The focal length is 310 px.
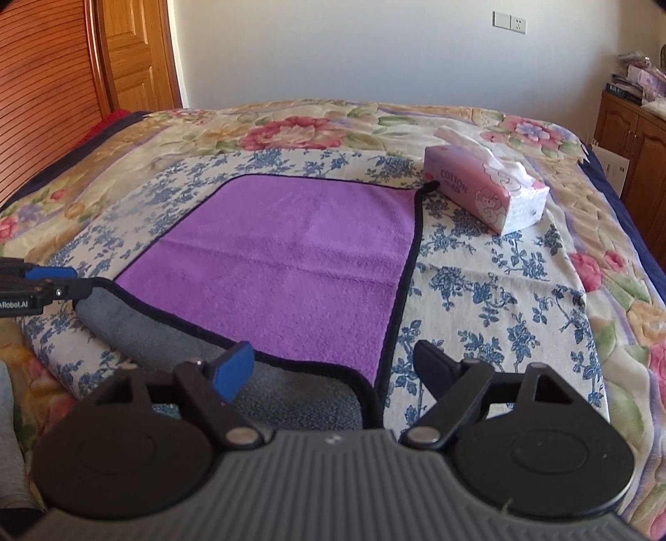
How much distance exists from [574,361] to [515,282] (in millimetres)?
97

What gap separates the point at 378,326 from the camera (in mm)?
231

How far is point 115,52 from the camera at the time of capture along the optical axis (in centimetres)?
101.6

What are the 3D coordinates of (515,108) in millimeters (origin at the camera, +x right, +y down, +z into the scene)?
(950, -864, 1246)

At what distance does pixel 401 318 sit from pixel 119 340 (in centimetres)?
23.8

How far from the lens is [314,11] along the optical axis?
1.177m

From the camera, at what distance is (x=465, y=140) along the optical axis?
33.0cm

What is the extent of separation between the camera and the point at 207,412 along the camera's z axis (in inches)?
2.47

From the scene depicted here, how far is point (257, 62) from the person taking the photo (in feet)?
4.763

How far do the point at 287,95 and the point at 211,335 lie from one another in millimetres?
1732

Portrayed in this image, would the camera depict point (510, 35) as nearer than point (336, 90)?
Yes

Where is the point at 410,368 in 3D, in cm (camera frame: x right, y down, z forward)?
(5.3, 6.8, 20.6)

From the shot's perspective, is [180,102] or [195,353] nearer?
[195,353]

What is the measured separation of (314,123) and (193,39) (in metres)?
1.526

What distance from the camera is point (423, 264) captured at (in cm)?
28.3

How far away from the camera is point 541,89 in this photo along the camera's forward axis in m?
1.115

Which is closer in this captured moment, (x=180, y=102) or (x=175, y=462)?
(x=175, y=462)
